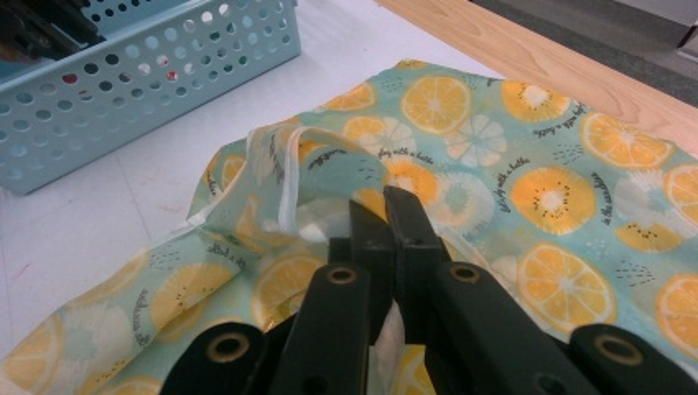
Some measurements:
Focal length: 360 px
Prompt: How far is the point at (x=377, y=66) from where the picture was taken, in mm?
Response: 328 millimeters

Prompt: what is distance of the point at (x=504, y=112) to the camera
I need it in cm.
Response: 25.3 centimeters

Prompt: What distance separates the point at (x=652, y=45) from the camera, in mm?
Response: 1245 millimeters

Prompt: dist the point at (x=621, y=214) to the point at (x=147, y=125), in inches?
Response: 13.8 inches

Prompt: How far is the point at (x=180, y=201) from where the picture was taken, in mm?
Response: 263 millimeters

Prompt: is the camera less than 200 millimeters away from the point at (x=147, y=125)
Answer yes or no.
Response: no

